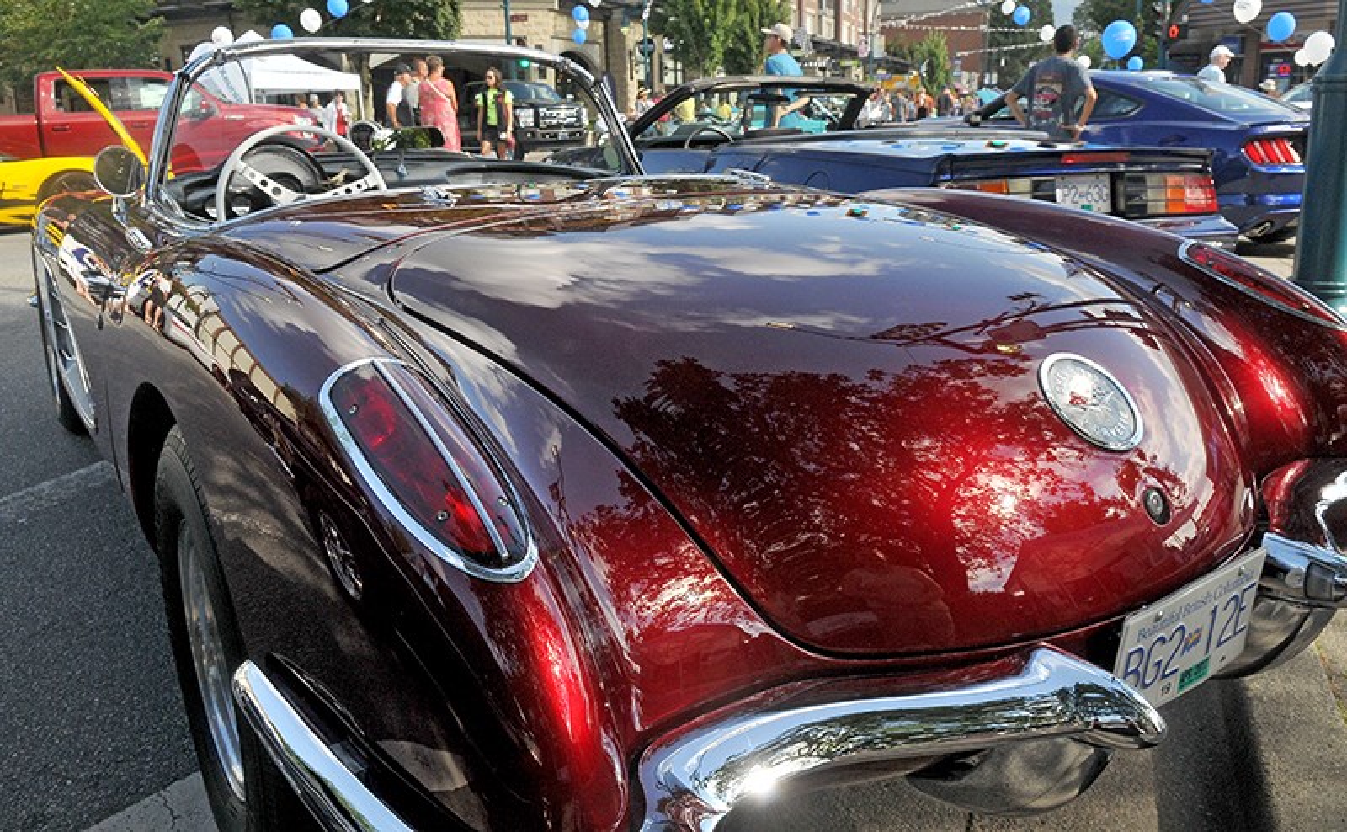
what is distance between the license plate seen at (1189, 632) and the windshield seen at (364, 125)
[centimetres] 278 centimetres
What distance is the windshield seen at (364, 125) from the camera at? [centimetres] 408 centimetres
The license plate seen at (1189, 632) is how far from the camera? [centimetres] 211 centimetres
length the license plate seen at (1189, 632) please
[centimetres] 28 centimetres
